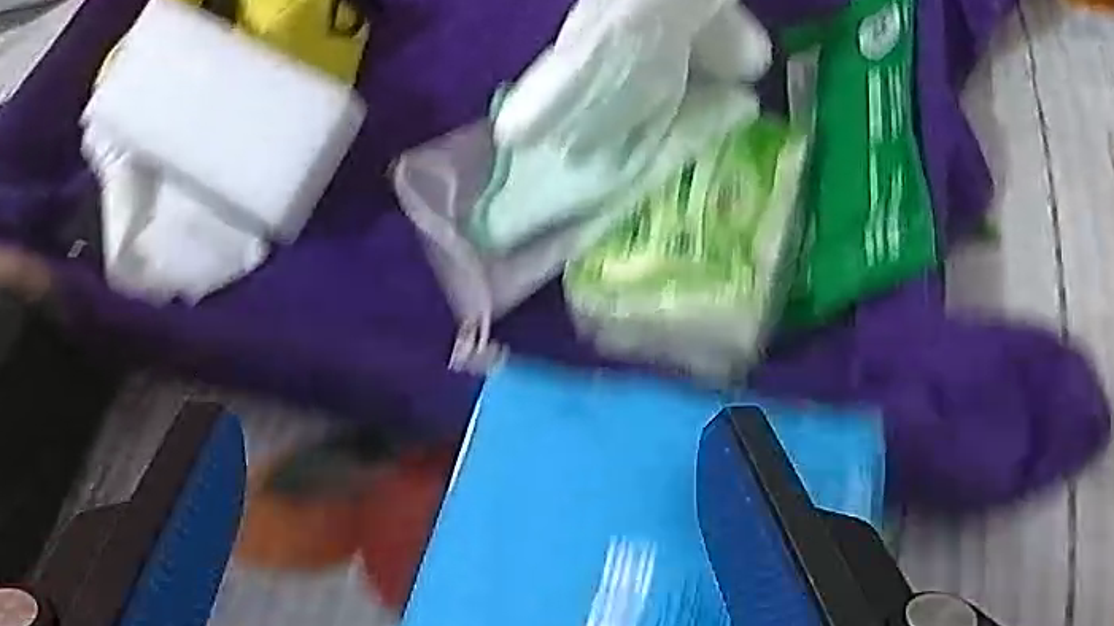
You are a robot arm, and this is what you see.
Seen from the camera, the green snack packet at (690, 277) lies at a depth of 250 millimetres.
